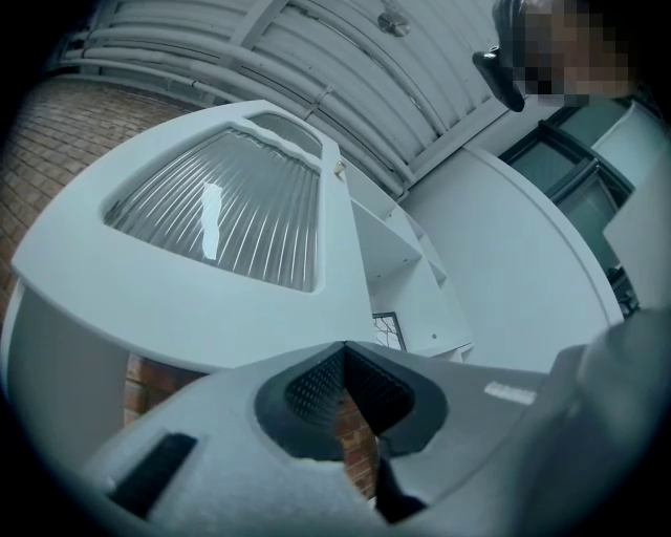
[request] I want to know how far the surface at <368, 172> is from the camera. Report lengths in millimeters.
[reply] 1161 millimeters, roughly.
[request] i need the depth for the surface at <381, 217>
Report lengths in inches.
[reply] Its depth is about 29.6 inches.
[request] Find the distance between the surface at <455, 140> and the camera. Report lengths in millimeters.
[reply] It's roughly 1025 millimeters from the lens.
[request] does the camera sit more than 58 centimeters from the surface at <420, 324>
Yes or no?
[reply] no
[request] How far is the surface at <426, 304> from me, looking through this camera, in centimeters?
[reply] It's roughly 47.2 centimeters from the lens.
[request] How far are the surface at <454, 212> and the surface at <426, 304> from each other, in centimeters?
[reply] Looks like 100.9 centimeters.
